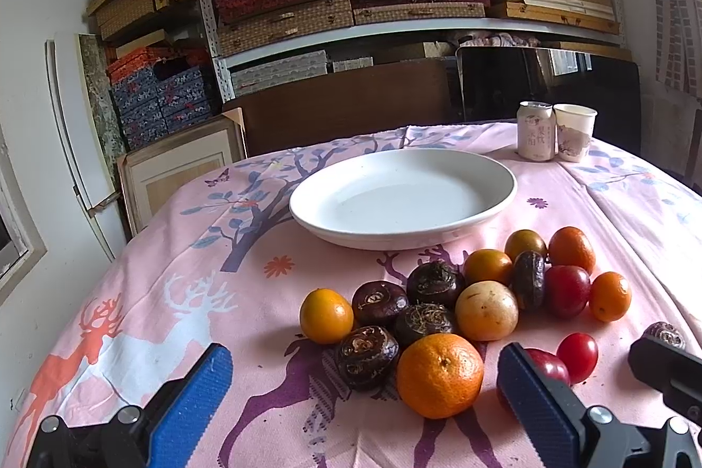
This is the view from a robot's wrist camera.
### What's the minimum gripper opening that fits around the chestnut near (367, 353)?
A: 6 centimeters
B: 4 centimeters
B

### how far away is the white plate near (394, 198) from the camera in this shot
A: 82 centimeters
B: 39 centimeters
B

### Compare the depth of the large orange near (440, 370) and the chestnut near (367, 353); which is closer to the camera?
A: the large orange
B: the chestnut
A

